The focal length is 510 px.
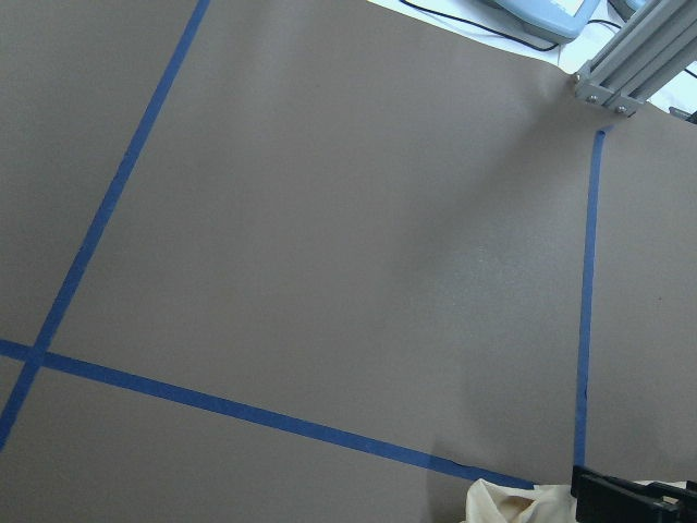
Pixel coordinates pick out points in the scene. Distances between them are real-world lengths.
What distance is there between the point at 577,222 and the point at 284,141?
0.894 ft

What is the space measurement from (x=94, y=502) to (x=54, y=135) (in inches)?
10.40

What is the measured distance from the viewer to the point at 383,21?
48.9 centimetres

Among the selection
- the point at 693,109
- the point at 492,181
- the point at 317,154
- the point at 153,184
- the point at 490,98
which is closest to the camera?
the point at 153,184

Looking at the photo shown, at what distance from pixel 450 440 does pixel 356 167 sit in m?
0.230

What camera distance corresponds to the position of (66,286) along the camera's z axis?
351 millimetres

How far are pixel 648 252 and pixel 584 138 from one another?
0.407 feet

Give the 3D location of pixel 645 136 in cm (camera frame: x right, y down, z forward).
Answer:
(30.1, -13.0, 51.3)

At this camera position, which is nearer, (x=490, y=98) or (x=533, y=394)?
(x=533, y=394)

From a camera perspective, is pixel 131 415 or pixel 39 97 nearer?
pixel 131 415

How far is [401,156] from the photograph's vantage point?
444 mm

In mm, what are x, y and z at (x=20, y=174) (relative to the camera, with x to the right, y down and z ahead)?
(-240, -65, 369)

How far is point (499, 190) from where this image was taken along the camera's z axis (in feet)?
1.491

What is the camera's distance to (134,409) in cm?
33.6

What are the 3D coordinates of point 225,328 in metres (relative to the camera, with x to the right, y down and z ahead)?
(-0.089, 0.046, 0.365)

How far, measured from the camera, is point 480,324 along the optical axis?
408mm

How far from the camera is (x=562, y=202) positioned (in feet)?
1.525

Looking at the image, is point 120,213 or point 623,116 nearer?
point 120,213

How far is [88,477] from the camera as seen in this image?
0.317m

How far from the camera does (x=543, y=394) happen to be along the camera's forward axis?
39.8 cm

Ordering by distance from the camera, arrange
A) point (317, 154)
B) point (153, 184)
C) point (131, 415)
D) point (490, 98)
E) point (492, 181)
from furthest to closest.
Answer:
point (490, 98)
point (492, 181)
point (317, 154)
point (153, 184)
point (131, 415)

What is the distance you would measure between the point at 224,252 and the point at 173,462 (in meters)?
0.150

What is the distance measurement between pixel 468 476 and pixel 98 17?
18.55 inches
